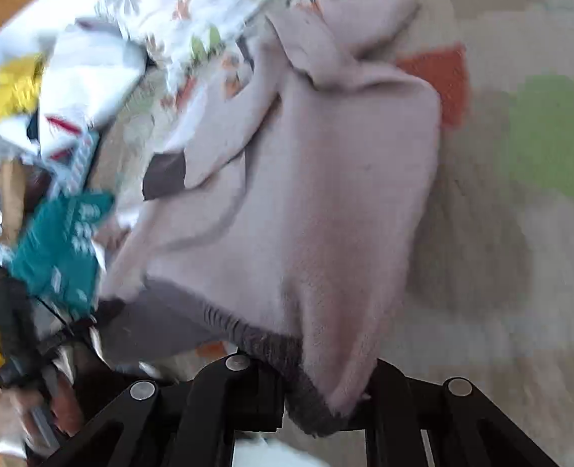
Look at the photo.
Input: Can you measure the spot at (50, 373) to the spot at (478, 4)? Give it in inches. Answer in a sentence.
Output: In the real scene, the spot at (50, 373) and the spot at (478, 4) are separated by 20.8 inches, point to point.
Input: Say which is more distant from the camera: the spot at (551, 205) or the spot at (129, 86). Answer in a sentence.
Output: Of the spot at (551, 205) and the spot at (129, 86), the more distant from the viewpoint is the spot at (129, 86).
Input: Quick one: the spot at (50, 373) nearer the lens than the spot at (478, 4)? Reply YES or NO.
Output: NO
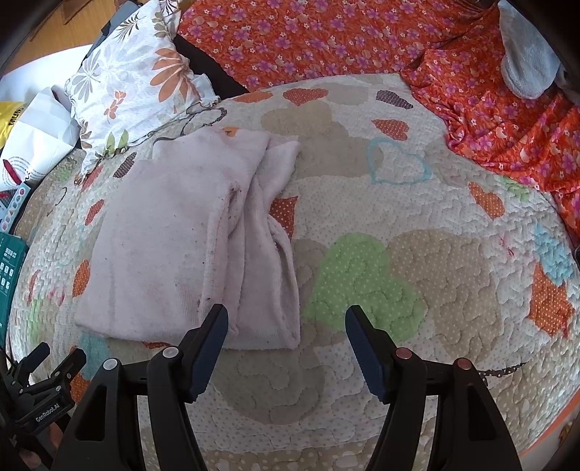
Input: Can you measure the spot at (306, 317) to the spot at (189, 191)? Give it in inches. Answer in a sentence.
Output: In the real scene, the spot at (306, 317) and the spot at (189, 191) are separated by 5.4 inches, point to point.
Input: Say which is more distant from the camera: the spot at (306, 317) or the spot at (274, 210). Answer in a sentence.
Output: Of the spot at (306, 317) and the spot at (274, 210), the more distant from the viewpoint is the spot at (274, 210).
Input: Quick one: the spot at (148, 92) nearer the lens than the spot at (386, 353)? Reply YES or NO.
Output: NO
